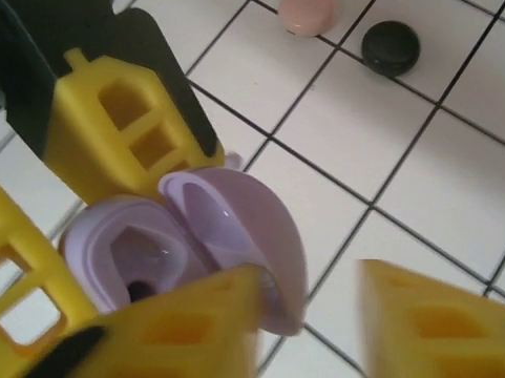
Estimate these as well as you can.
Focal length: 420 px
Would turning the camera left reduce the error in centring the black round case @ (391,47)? No
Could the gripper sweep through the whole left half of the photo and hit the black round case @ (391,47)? No
